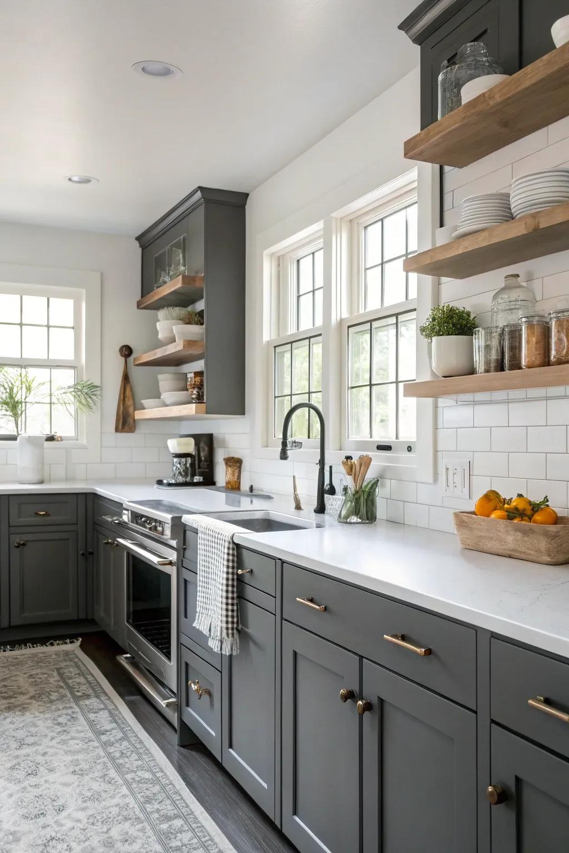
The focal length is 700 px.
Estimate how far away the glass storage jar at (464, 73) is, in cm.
218.6
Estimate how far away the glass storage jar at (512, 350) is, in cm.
200.4
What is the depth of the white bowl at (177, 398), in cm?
464.8
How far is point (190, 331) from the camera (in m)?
4.305
